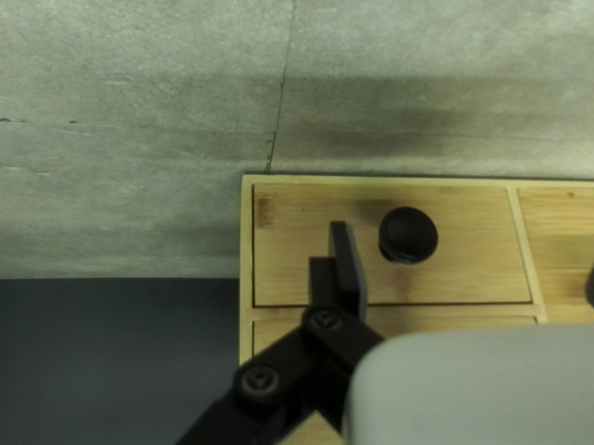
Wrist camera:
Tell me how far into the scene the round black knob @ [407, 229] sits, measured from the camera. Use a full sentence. Along the camera's viewing axis, the round black knob @ [407, 229] is 225 millimeters out.
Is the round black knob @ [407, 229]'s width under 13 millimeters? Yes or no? no
